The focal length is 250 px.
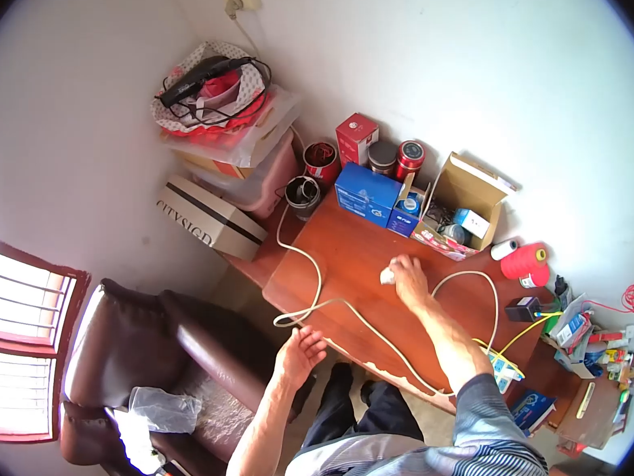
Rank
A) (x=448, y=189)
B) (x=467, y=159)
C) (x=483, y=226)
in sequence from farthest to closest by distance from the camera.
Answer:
(x=448, y=189) → (x=483, y=226) → (x=467, y=159)

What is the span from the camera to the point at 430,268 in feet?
2.156

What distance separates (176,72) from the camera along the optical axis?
0.529 meters

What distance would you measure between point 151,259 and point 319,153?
77.6cm

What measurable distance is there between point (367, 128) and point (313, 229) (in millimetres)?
343

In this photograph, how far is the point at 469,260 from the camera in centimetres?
64.7

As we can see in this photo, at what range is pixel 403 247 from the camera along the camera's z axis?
2.265 ft

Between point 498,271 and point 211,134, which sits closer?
point 211,134

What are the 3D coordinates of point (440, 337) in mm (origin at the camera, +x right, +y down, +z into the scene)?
(239, 192, 413)

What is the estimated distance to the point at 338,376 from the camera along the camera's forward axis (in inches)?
38.40

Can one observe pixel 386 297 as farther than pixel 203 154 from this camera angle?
Yes

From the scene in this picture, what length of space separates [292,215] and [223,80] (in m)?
0.502

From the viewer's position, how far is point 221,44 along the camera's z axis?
52.1 cm

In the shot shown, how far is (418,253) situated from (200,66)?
814 millimetres

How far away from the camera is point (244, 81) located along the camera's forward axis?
1.528 ft

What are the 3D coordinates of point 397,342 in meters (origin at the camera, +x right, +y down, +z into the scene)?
(0.217, 0.278, 0.602)

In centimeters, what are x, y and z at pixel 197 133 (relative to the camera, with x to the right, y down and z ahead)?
(-31.0, -27.5, 55.5)

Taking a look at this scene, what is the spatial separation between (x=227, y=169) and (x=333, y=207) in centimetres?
33.5

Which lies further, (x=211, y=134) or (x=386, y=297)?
(x=386, y=297)

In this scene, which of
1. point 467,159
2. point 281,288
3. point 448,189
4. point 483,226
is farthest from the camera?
point 281,288

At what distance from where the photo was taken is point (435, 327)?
1.423 ft

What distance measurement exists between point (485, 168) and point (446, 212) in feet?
0.813

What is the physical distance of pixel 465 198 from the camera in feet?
1.845
